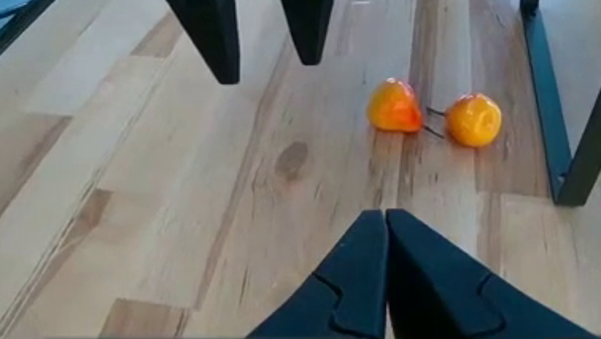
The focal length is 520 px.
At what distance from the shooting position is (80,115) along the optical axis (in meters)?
0.357

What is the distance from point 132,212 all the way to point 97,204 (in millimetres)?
22

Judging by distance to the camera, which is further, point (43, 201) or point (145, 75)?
point (145, 75)

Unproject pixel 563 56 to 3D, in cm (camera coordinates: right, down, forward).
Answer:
(19.3, -8.2, 35.9)

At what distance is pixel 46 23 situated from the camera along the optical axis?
0.438 metres

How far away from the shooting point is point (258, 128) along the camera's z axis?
33.7cm

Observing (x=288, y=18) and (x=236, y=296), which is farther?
(x=288, y=18)

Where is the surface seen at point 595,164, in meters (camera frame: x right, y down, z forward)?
(0.147, -0.002, 0.246)

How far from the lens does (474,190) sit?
0.947 feet

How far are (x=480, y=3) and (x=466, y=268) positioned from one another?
0.391 meters

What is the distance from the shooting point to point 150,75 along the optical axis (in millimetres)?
381

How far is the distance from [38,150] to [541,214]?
0.999ft

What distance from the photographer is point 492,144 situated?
0.310 metres

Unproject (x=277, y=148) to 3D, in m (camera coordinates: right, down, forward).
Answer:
(-0.013, -0.013, 0.322)

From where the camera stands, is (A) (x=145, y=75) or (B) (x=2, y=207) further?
(A) (x=145, y=75)

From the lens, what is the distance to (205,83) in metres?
0.371

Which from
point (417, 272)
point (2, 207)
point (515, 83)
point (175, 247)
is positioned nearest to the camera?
point (417, 272)

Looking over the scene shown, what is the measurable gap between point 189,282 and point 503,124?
20.9 cm

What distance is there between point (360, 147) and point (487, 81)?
0.358 feet

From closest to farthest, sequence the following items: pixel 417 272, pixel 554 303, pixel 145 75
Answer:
1. pixel 417 272
2. pixel 554 303
3. pixel 145 75

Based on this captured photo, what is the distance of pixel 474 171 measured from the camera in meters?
0.297

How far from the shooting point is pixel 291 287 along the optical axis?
0.853 feet

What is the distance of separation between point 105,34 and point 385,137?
0.248 meters
